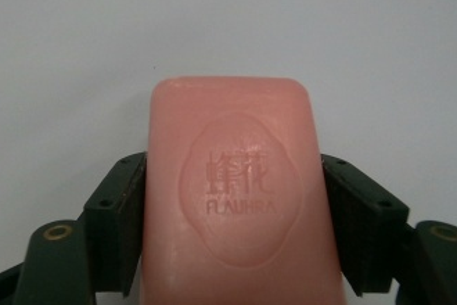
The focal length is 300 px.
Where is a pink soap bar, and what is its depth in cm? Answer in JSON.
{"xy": [241, 268], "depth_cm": 7.3}
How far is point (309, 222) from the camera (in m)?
0.079
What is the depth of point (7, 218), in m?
0.104
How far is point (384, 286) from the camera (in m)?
0.072
